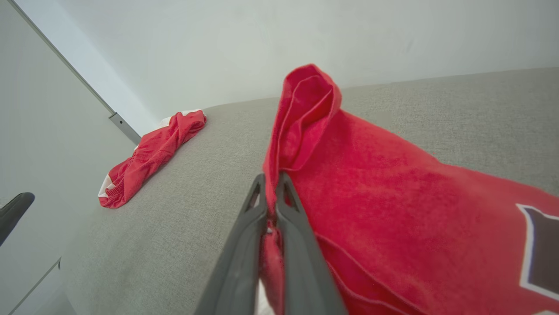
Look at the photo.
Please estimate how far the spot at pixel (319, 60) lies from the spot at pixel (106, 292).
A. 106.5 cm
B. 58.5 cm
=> B. 58.5 cm
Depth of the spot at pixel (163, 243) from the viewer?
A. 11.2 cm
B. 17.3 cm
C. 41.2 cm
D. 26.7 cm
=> D. 26.7 cm
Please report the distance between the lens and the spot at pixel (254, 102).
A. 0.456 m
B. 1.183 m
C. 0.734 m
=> A. 0.456 m
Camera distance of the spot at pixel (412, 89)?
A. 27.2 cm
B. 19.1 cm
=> A. 27.2 cm
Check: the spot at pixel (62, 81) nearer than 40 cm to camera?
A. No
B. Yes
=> A. No
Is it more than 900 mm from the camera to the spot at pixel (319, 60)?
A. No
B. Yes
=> A. No
